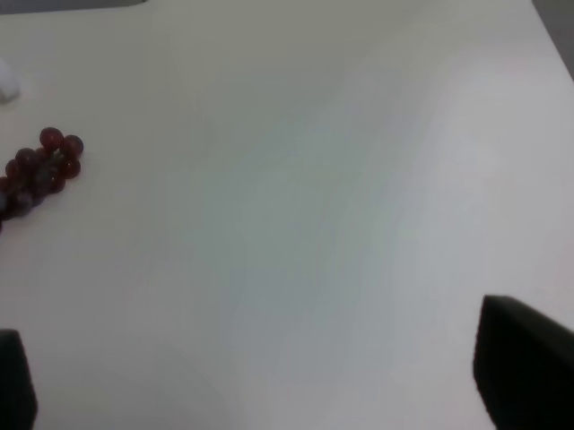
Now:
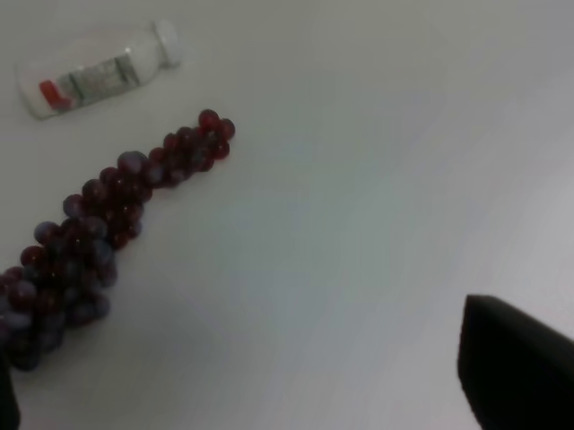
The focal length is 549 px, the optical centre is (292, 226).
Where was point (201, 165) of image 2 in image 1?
[48, 185]
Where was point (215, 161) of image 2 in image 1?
[66, 181]
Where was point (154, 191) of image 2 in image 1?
[4, 223]
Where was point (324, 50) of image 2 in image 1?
[166, 61]
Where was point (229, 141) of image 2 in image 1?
[78, 158]
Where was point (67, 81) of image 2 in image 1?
out of view
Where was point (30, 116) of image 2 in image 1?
out of view
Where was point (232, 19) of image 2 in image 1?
[68, 46]
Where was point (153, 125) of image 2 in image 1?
out of view
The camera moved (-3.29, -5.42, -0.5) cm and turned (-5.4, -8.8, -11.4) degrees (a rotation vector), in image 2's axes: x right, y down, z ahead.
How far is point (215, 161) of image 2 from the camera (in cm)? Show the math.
In image 1: (66, 181)
Lens distortion: small
Without the rotation = (66, 181) rotated by (5.4, 8.8, 11.4) degrees = (174, 98)
Parallax in y = 98 - 161 = -63 px
Pixels from centre = 98 - 226 = -128 px
Depth = (focal length * move down - pixels from centre * move ahead) / parallax = (549 * (-5.42) - (-128) * (-0.5)) / (-63) = (-2975.58 - 64) / (-63) = -3039.58 / (-63) = 48.2 cm
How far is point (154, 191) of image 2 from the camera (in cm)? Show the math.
In image 1: (4, 223)
Lens distortion: small
Without the rotation = (4, 223) rotated by (5.4, 8.8, 11.4) degrees = (112, 127)
Parallax in y = 127 - 191 = -64 px
Pixels from centre = 127 - 226 = -99 px
Depth = (focal length * move down - pixels from centre * move ahead) / parallax = (549 * (-5.42) - (-99) * (-0.5)) / (-64) = (-2975.58 - 49.5) / (-64) = -3025.08 / (-64) = 47.3 cm
